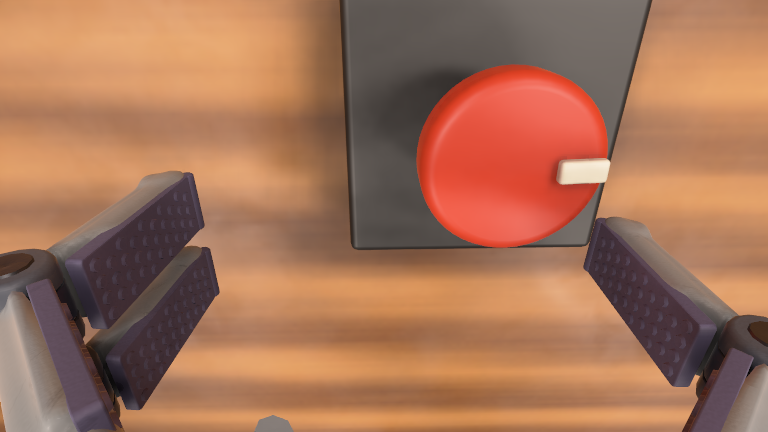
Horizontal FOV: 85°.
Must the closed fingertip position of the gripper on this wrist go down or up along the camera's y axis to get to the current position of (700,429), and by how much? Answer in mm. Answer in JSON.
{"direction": "down", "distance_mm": 26}

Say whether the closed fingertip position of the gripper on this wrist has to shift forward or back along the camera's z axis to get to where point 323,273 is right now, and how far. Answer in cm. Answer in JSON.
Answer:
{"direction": "forward", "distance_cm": 6.0}

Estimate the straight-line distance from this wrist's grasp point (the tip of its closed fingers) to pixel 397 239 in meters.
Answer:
0.020

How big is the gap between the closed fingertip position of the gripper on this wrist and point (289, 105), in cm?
6.7

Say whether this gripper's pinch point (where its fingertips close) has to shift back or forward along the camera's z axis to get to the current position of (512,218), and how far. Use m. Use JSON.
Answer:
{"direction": "back", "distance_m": 0.022}

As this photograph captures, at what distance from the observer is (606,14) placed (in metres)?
0.119

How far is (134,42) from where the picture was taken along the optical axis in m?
0.145

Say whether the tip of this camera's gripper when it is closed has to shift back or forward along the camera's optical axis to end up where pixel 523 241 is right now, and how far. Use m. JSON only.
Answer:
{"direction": "back", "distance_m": 0.019}

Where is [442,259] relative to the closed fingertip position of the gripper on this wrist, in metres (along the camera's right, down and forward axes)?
(0.023, 0.013, 0.057)

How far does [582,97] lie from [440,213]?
4.3 cm

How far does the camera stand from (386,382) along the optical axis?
226 mm

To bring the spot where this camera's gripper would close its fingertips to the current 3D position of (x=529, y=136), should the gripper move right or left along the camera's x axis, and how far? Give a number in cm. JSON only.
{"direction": "right", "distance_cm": 3.1}

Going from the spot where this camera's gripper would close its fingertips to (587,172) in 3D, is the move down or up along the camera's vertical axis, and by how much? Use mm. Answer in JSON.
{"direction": "up", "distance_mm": 18}

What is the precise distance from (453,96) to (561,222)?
0.147 feet

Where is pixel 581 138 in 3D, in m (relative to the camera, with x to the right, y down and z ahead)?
(0.048, -0.019, 0.101)

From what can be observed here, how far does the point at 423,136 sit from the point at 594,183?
0.149ft

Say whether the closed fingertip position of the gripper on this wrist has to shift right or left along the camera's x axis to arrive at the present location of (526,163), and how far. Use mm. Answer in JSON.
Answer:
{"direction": "right", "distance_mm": 31}

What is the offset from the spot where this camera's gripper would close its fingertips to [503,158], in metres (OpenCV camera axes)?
(0.026, -0.021, -0.030)

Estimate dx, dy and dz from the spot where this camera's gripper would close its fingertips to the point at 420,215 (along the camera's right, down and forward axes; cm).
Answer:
(0.9, -0.7, 1.5)

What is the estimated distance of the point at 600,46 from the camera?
0.123 metres
